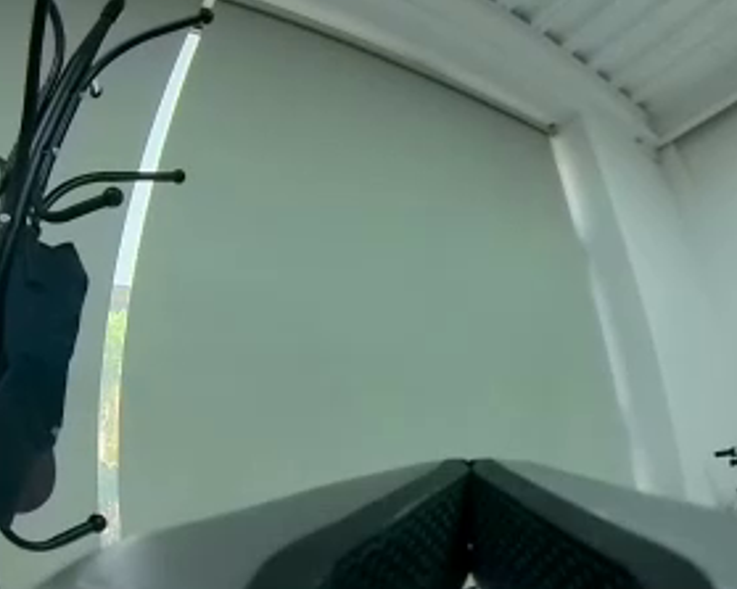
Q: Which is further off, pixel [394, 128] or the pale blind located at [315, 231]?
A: Pixel [394, 128]
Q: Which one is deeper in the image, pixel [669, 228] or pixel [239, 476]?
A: Pixel [669, 228]
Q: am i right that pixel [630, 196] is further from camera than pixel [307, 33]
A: Yes
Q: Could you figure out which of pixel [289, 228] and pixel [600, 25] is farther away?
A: Pixel [600, 25]
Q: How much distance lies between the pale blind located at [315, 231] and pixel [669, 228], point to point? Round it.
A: 7 ft
